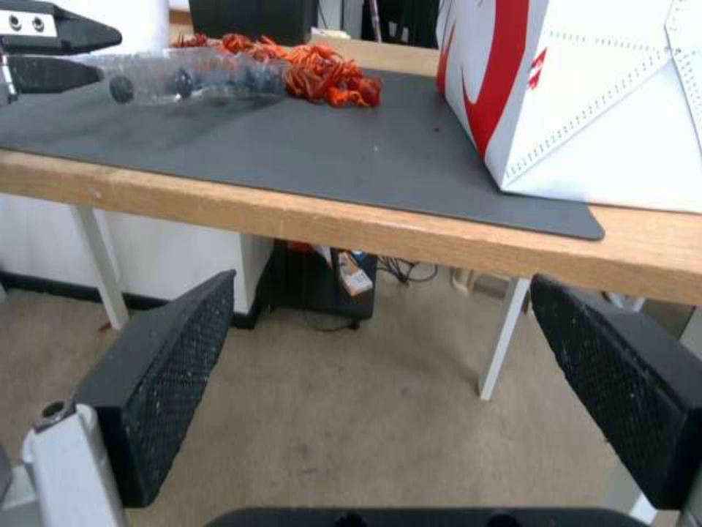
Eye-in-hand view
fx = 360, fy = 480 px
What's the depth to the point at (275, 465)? roughly 96.6 cm
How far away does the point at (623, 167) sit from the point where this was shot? roughly 29.7 cm
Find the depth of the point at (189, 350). roughly 9.1 cm
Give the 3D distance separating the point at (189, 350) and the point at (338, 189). roughly 21.9 cm
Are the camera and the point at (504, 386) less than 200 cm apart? yes
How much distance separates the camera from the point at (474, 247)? roughly 26.7 cm
